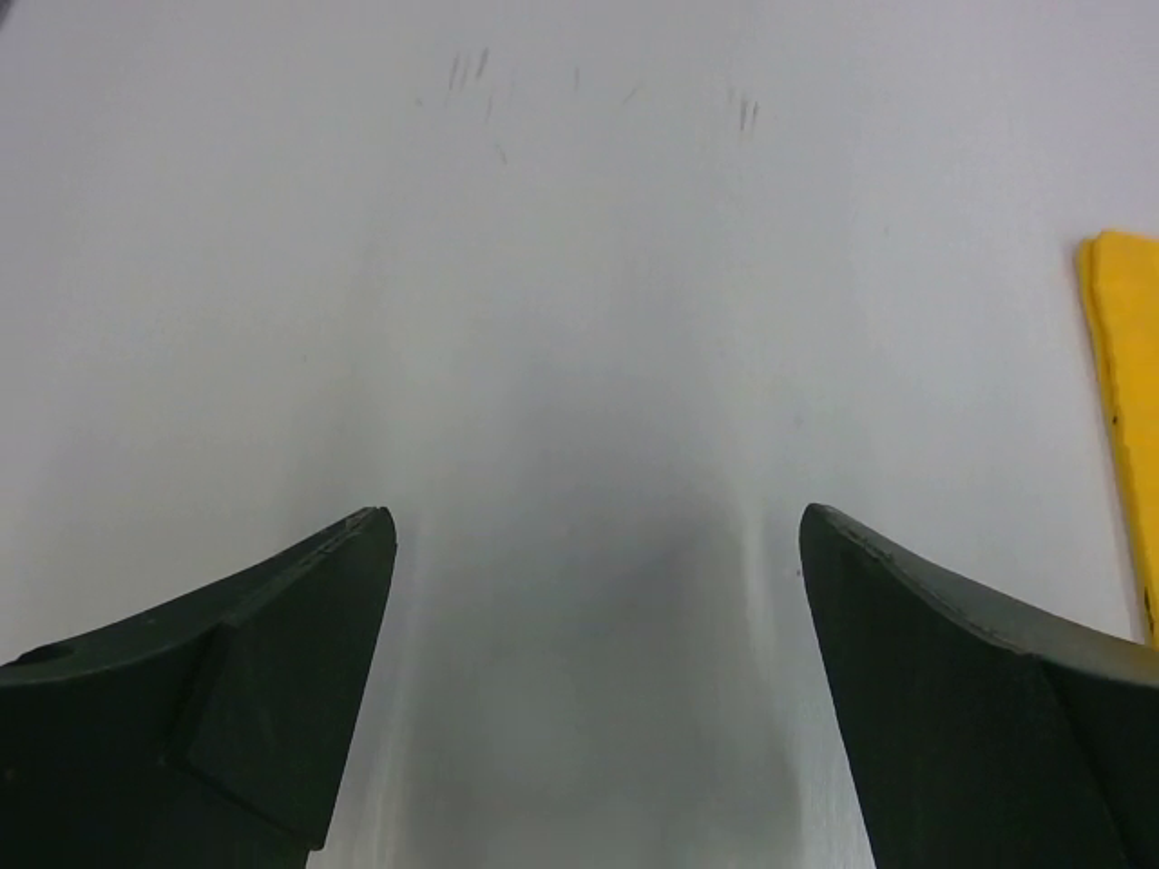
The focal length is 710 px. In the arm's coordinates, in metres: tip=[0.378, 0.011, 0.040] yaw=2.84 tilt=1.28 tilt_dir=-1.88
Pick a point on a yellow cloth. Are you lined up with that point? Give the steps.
Yellow cloth: at (1116, 263)
Where the gripper would land if it went straight down: (593, 558)
Offset right in the picture ≈ 0.151 m
Offset up in the picture ≈ 0.086 m
Picture right, in the arm's axes = (cos(yaw), sin(yaw)) = (cos(2.84), sin(2.84)) = (-0.955, 0.297)
Picture up, in the arm's axes = (-sin(yaw), cos(yaw)) = (-0.297, -0.955)
Move = offset right × picture right + offset up × picture up = 0.151 × (-0.955, 0.297) + 0.086 × (-0.297, -0.955) = (-0.170, -0.037) m
New position = tip + move = (0.378, 0.011) + (-0.170, -0.037) = (0.208, -0.026) m
Distance to move = √((-0.170)² + (-0.037)²) = 0.174 m
Lined up (within 0.02 m)? 0.174 ≥ 0.02, so no
